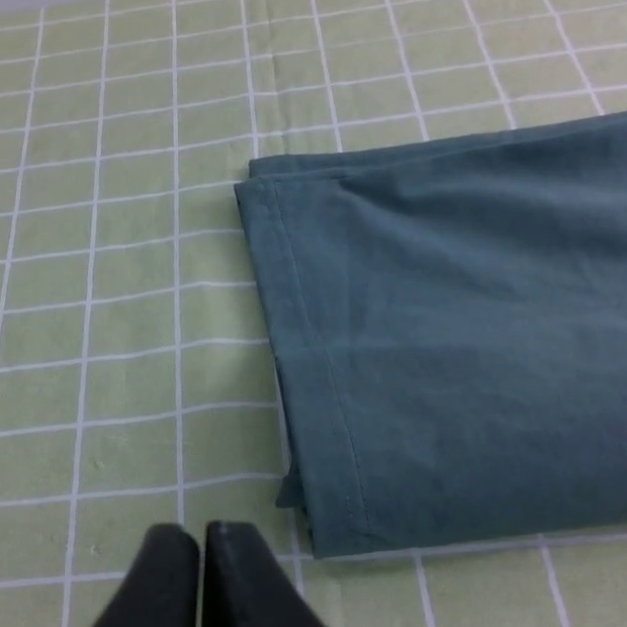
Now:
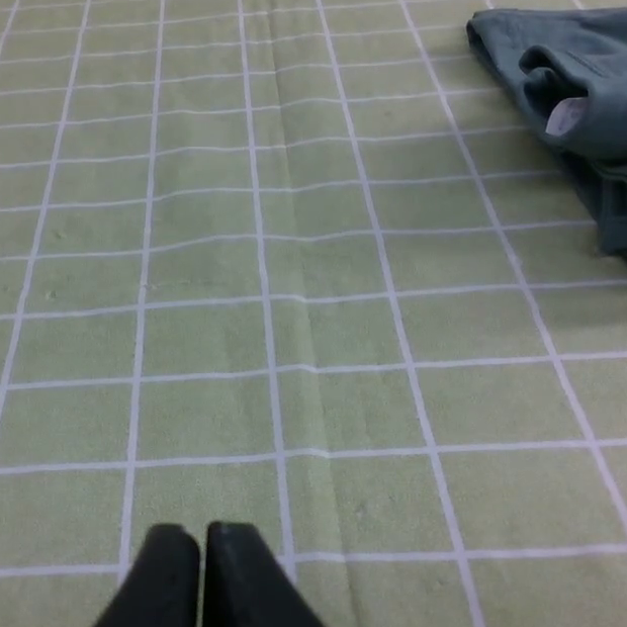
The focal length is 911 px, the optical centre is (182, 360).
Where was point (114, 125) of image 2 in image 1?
[139, 305]
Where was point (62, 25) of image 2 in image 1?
[76, 151]
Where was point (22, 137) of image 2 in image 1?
[51, 323]
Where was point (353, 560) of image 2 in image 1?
out of view
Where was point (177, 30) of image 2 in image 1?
[193, 158]
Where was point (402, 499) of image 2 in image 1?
out of view
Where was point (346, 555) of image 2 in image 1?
out of view
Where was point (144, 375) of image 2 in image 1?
out of view
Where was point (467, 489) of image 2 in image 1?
out of view
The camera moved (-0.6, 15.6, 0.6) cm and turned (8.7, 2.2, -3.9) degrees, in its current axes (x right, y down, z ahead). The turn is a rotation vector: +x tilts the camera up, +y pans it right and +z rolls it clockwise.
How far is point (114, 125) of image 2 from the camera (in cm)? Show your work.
In image 1: (139, 305)
Lens distortion: small
Corrected for the turn = (139, 305) rotated by (-8.7, -2.2, 3.9) degrees = (103, 440)
Parallax in y = 440 − 125 = 315 px
Pixels from centre = 440 − 360 = 80 px
Depth = (focal length × move down − pixels from centre × move ahead) / parallax = (911 × 15.6 − 80 × 0.6) / 315 = (14211.6 − 48) / 315 = 14163.6 / 315 = 45.0 cm
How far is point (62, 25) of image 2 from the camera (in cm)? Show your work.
In image 1: (76, 151)
Lens distortion: small
Corrected for the turn = (76, 151) rotated by (-8.7, -2.2, 3.9) degrees = (53, 284)
Parallax in y = 284 − 25 = 259 px
Pixels from centre = 284 − 360 = -76 px
Depth = (focal length × move down − pixels from centre × move ahead) / parallax = (911 × 15.6 − (-76) × 0.6) / 259 = (14211.6 − (-45.6)) / 259 = 14257.2 / 259 = 55.0 cm
